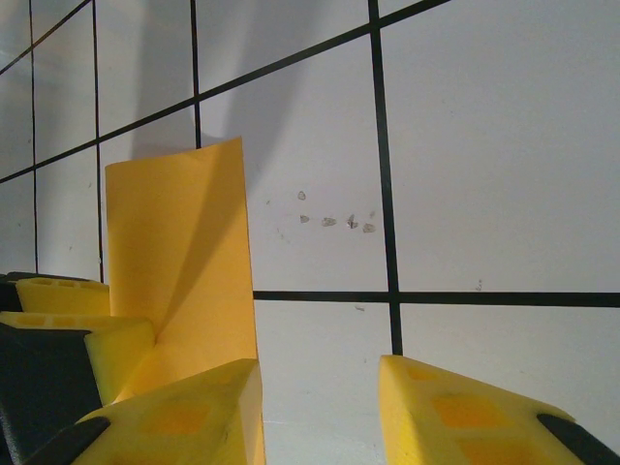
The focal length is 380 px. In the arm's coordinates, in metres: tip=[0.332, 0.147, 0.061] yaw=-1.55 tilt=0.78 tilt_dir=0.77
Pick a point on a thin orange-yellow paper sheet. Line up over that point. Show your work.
Thin orange-yellow paper sheet: at (177, 210)
Where the gripper would land: (398, 342)
Offset right in the image ≈ -0.119 m
Offset up in the image ≈ 0.058 m
Image right, in the arm's axes = (cos(yaw), sin(yaw)) = (cos(-1.55), sin(-1.55)) = (0.021, -1.000)
Image up, in the arm's axes = (-sin(yaw), cos(yaw)) = (1.000, 0.021)
Move = offset right × image right + offset up × image up = -0.119 × (0.021, -1.000) + 0.058 × (1.000, 0.021) = (0.056, 0.120) m
Target = tip + move = (0.332, 0.147) + (0.056, 0.120) = (0.388, 0.267) m
Length of the move = √(0.056² + 0.120²) = 0.132 m
Already lined up (within 0.02 m)? 0.132 ≥ 0.02, so no
